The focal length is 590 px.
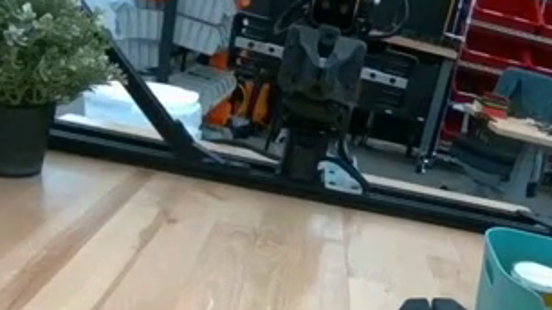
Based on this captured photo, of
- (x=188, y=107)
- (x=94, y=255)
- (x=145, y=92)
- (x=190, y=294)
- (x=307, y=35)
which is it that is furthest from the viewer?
(x=188, y=107)

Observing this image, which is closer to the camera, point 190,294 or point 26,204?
point 190,294

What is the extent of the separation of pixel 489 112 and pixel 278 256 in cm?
250.6

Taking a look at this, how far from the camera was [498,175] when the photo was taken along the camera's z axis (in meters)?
3.282

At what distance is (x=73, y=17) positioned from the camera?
609 millimetres

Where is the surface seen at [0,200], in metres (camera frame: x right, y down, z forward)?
(-0.254, 0.045, 0.592)

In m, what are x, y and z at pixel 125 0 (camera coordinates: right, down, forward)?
(-0.647, -0.672, 2.815)

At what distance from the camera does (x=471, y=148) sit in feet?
11.364

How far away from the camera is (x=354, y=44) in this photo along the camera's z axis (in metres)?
0.561

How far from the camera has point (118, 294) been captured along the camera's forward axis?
458 mm

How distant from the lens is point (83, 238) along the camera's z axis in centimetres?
54.2

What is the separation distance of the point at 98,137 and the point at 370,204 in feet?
1.153

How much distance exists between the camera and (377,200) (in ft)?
2.466

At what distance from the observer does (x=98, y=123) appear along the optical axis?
829 millimetres

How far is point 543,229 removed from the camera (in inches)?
29.43

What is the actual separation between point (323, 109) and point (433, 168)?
3519mm

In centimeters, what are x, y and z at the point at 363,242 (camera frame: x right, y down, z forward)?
(9.9, 9.8, 64.5)

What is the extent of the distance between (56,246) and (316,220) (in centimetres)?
28.3

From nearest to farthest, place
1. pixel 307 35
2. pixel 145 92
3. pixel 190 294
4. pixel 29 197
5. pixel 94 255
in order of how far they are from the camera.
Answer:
pixel 190 294, pixel 94 255, pixel 307 35, pixel 29 197, pixel 145 92

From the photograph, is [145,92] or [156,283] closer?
[156,283]

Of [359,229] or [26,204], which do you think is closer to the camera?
[26,204]

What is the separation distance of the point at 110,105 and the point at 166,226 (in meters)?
0.329
